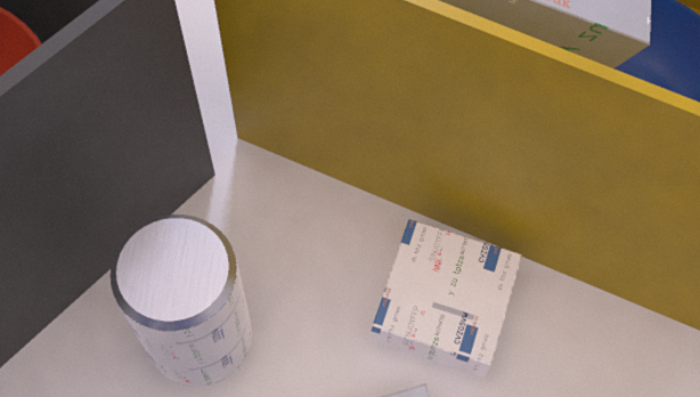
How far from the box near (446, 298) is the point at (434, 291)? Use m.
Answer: 0.008m
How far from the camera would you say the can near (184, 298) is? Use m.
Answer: 0.494m
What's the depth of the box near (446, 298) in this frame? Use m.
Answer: 0.594m
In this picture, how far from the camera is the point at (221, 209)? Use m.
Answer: 0.650m
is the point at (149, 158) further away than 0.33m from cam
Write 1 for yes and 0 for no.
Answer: 1
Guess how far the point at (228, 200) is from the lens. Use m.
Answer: 0.653m
